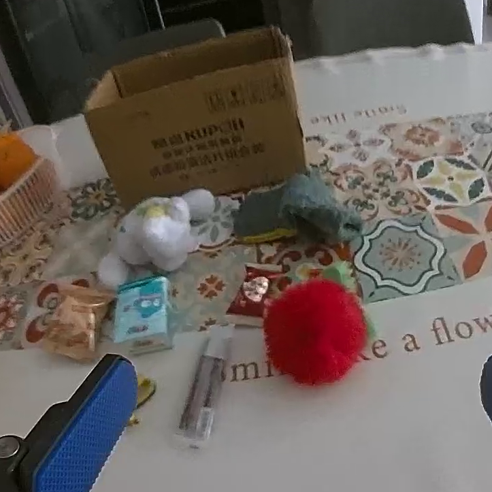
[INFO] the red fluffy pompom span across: 8cm
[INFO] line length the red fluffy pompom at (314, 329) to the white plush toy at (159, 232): 18cm
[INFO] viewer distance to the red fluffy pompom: 29cm
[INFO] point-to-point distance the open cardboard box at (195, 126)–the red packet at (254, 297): 19cm
